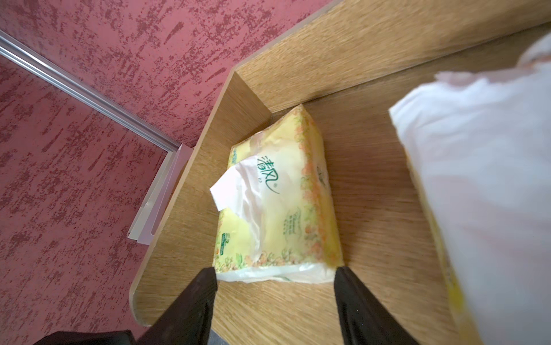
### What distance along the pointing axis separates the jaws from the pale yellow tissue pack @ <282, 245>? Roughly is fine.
around 3 centimeters

